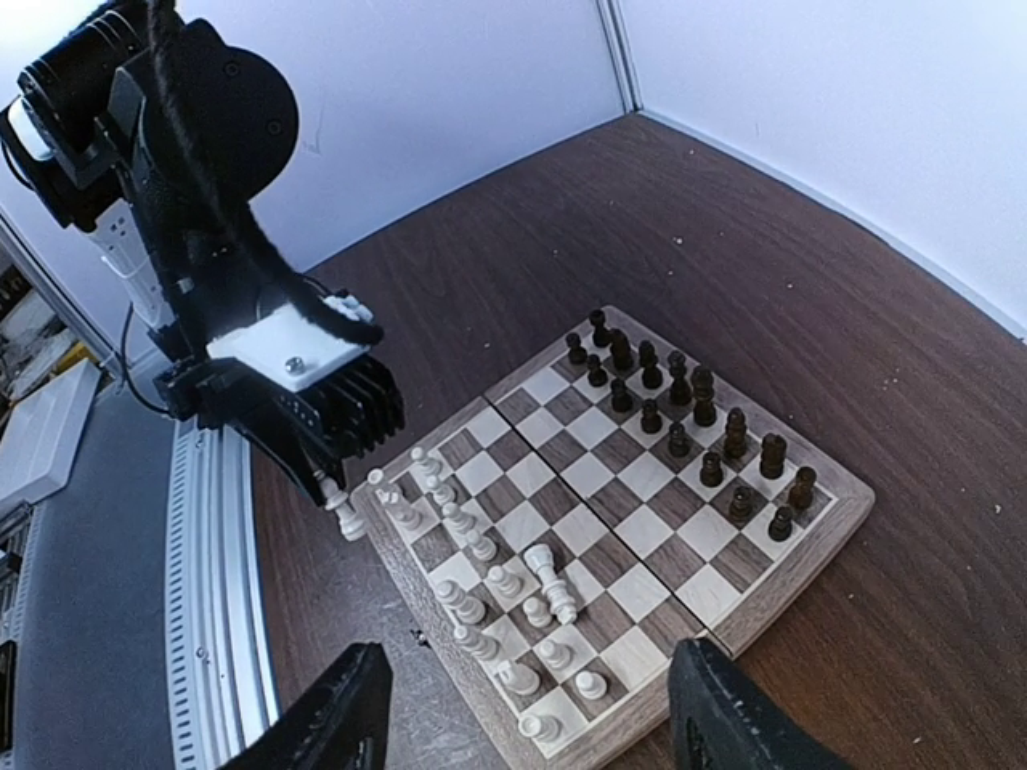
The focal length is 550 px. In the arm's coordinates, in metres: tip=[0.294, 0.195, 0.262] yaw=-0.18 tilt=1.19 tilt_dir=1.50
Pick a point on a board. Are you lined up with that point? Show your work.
Board: pixel (554, 469)
Going straight down, the gripper lands at: (641, 753)
Gap right in the image ≈ -0.041 m
Gap up in the image ≈ 0.202 m
Image right, in the arm's axes = (cos(yaw), sin(yaw)) = (cos(-0.18), sin(-0.18)) = (0.984, -0.179)
Image up, in the arm's axes = (-sin(yaw), cos(yaw)) = (0.179, 0.984)
Move = gap right × image right + gap up × image up = -0.041 × (0.984, -0.179) + 0.202 × (0.179, 0.984) = (-0.004, 0.206) m
Target = tip + move = (0.294, 0.195) + (-0.004, 0.206) = (0.290, 0.401) m
Length of the move = √((-0.004)² + 0.206²) = 0.206 m
Lined up (within 0.02 m)? 0.206 ≥ 0.02, so no
